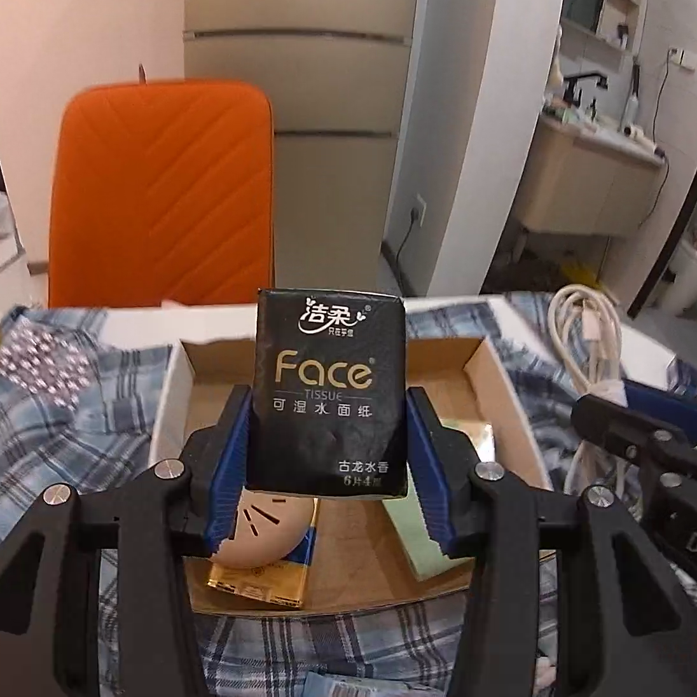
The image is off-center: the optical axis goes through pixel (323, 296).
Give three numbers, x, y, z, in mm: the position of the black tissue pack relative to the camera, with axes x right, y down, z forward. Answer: (1, 35, 98)
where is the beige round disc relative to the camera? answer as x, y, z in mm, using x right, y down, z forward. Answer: (-28, 122, 180)
